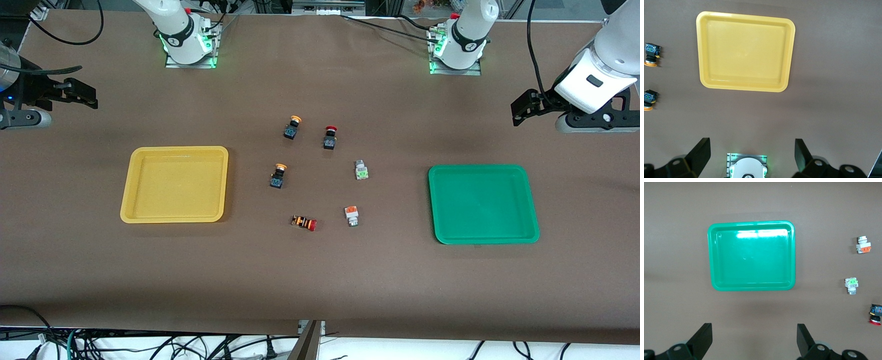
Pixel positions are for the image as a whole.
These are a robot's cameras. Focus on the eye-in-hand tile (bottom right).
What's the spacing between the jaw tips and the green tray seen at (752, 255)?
roughly 43.3 centimetres

